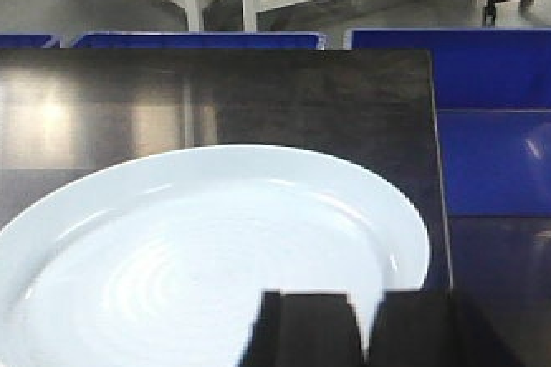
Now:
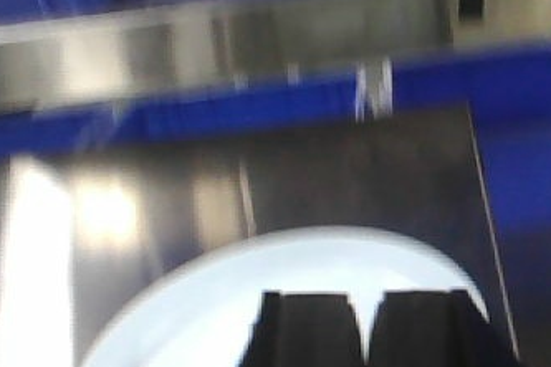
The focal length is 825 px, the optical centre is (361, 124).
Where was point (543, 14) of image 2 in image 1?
out of view
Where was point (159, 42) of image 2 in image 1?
out of view
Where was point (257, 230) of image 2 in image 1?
[195, 143]
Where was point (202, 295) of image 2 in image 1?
[131, 188]
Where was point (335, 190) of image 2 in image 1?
[283, 113]
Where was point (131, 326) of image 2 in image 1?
[50, 206]
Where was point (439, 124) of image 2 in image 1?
[397, 65]
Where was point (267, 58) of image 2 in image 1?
out of view
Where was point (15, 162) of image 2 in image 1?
out of view
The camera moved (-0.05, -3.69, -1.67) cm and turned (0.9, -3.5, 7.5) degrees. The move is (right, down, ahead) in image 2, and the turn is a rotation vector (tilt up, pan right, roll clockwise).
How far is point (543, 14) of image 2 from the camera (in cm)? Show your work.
Same point in image 1: out of view, so can't triangulate
Estimated depth: about 58.2 cm
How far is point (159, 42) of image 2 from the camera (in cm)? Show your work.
Same point in image 1: out of view, so can't triangulate
Estimated depth: about 60.0 cm
